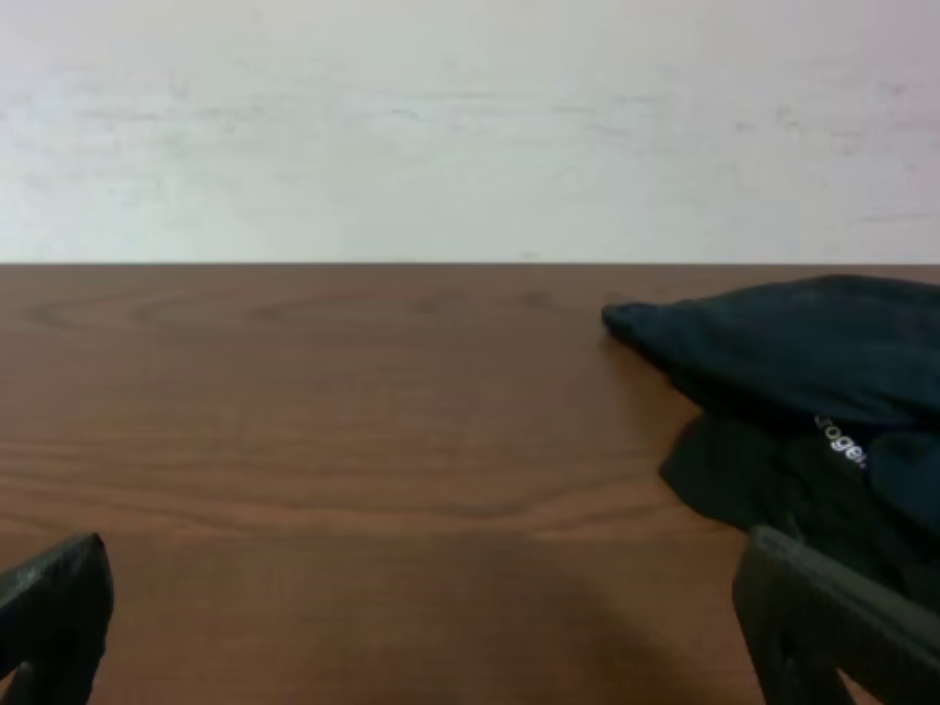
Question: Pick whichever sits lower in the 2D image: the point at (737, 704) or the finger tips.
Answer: The point at (737, 704)

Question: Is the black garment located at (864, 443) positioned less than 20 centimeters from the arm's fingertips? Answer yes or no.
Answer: No

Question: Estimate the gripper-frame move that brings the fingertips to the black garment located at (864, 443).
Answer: Right: 23.4 centimeters, down: 11.1 centimeters, forward: 21.2 centimeters

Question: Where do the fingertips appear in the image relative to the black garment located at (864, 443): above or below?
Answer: Below

